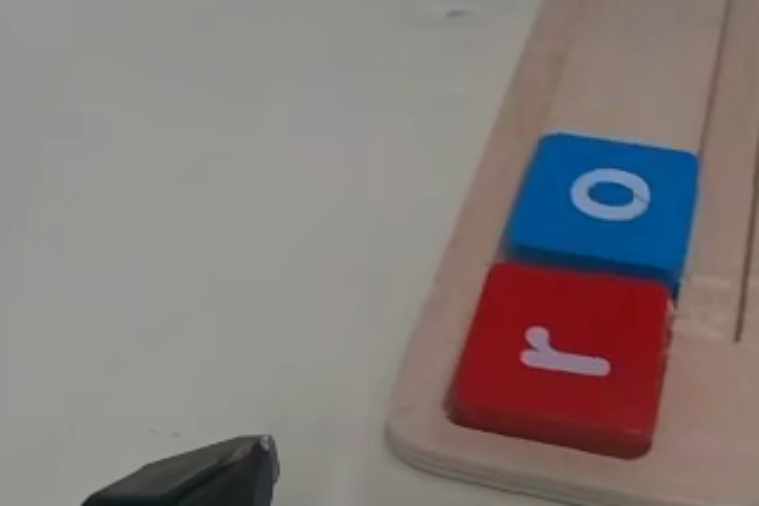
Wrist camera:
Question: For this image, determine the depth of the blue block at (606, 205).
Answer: ~16.9 cm

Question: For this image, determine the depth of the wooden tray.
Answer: ~21.0 cm

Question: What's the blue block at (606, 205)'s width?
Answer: ~3.2 cm

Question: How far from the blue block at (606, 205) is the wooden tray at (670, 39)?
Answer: ~6.4 cm

